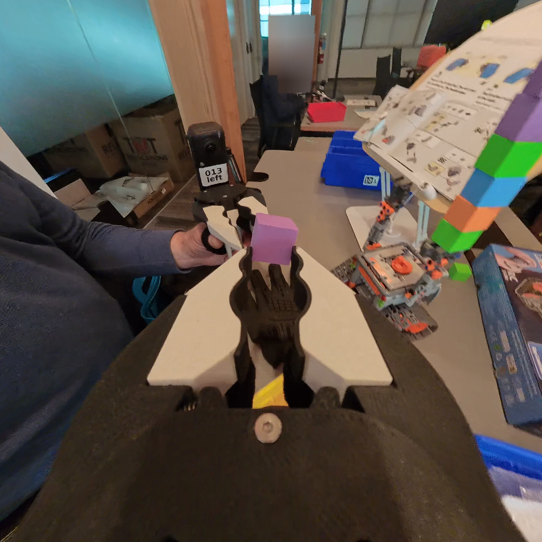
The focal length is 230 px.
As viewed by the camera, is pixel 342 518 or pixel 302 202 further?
pixel 302 202

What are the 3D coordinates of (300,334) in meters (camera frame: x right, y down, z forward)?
(0.010, 0.021, 0.076)

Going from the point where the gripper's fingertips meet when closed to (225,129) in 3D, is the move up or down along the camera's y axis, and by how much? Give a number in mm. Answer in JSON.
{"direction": "up", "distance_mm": 517}

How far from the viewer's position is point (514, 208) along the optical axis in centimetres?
237.9

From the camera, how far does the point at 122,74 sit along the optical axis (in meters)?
1.927

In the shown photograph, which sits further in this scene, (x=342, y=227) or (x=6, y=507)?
(x=342, y=227)

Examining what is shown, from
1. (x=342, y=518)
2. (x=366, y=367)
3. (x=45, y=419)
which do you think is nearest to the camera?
(x=342, y=518)

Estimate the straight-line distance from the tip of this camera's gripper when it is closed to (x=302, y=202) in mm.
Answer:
566

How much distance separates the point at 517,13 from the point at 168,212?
8.954 feet

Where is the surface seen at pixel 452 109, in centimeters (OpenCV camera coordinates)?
(31.6, -28.0, 39.5)

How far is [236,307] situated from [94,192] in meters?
3.515

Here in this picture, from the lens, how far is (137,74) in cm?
207.5

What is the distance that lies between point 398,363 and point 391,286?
28.0 cm

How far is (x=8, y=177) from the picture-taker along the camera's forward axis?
1.005ft

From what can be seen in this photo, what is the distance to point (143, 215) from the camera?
246.1cm

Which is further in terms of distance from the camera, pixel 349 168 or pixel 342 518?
pixel 349 168

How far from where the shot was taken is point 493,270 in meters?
0.416

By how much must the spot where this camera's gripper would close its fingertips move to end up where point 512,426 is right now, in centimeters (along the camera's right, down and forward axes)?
(31.6, 21.9, 14.6)

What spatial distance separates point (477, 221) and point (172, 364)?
0.267m

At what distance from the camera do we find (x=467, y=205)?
0.666ft

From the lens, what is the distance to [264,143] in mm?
2445

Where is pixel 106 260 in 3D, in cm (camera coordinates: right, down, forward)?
(-30.6, -1.9, 42.3)

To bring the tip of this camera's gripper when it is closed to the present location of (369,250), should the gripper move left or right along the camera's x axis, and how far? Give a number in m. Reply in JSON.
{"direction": "right", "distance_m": 0.158}

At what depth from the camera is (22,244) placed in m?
0.272

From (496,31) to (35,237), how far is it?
82.4cm

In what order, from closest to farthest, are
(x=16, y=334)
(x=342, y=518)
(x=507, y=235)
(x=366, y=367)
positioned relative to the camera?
(x=342, y=518) → (x=366, y=367) → (x=16, y=334) → (x=507, y=235)

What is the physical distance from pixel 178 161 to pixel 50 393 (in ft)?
10.609
